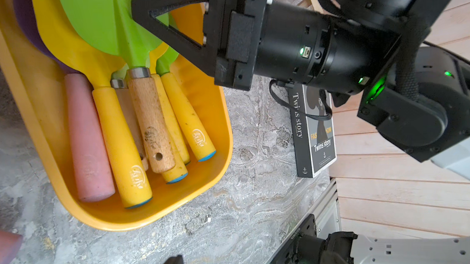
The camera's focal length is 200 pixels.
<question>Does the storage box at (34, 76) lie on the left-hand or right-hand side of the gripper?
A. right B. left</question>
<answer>B</answer>
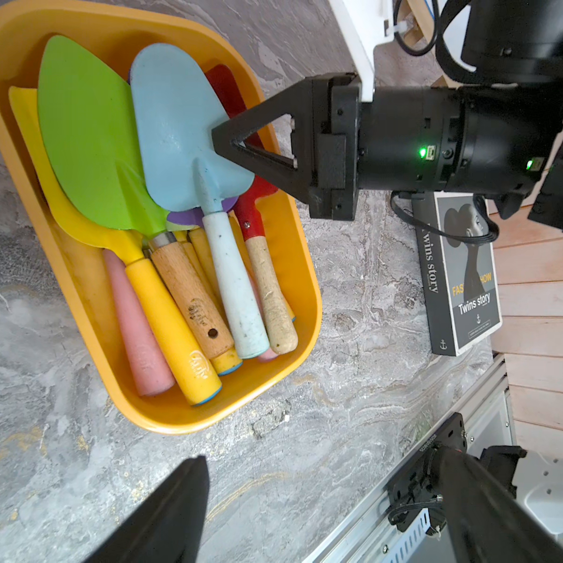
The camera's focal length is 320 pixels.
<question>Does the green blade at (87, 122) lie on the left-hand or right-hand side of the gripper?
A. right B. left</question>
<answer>B</answer>
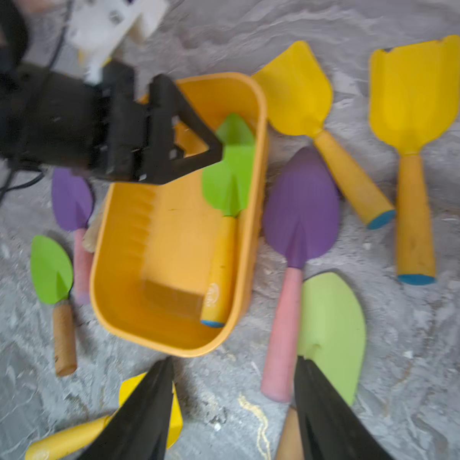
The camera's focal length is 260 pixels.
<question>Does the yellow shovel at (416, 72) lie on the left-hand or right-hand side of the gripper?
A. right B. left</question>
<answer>A</answer>
